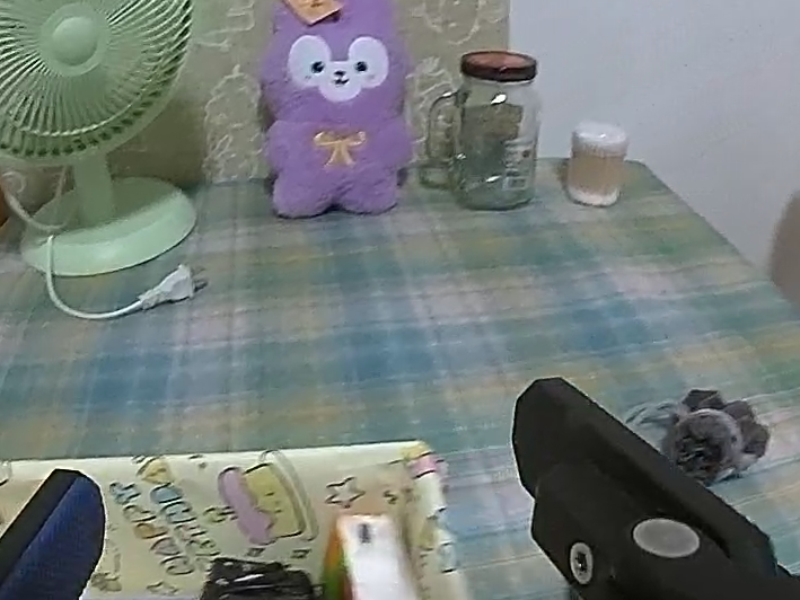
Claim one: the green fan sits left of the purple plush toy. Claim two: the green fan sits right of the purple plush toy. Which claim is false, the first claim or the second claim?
The second claim
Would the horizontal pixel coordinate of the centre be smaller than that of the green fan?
No
